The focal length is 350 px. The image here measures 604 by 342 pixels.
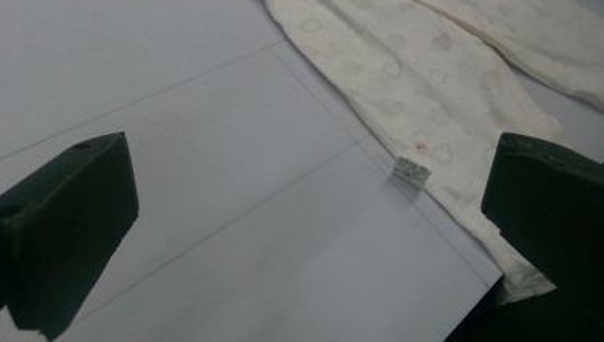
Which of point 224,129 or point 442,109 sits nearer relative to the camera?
point 224,129

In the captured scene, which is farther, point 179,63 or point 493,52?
point 493,52

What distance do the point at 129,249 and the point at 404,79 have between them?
202 mm

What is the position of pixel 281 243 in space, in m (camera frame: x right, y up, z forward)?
(-0.010, -0.037, 0.176)

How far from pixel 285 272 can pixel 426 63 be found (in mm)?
185

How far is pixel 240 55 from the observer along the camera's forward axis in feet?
0.763

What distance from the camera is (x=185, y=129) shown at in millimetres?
197

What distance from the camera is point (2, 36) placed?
20.3 centimetres

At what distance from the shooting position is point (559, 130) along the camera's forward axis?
24.5cm

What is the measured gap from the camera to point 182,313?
0.151 m

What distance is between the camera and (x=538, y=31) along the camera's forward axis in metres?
0.306

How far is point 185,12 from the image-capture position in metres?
0.243

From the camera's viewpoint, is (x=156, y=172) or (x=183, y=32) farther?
(x=183, y=32)

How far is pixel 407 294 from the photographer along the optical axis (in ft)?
0.577

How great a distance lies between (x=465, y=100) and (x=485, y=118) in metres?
0.018

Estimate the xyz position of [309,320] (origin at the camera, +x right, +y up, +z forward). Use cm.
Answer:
(0.3, -6.9, 16.0)

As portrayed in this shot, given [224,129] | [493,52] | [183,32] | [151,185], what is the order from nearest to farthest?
[151,185]
[224,129]
[183,32]
[493,52]

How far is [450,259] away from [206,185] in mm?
137

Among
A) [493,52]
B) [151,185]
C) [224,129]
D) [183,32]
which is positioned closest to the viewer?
[151,185]

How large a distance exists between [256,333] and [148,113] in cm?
13.3

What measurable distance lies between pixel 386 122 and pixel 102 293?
182 mm

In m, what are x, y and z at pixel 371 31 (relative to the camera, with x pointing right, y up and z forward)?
(0.052, 0.104, 0.264)

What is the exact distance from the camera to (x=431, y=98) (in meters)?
0.243
